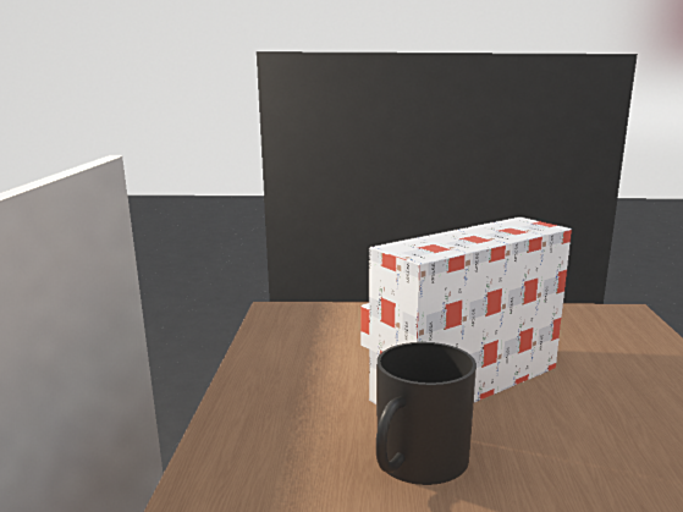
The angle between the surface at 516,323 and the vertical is 0°.
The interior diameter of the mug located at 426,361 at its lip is 9 cm.
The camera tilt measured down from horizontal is 16°.
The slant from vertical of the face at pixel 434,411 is 0°.
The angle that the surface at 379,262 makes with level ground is 90°.
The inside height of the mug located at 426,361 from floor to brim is 10 cm.
